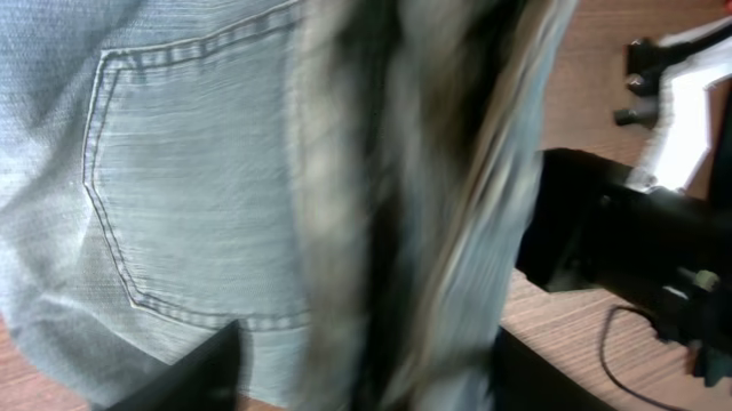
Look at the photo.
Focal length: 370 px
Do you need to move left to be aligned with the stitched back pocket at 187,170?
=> yes
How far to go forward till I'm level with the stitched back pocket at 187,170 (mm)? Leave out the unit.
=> 115
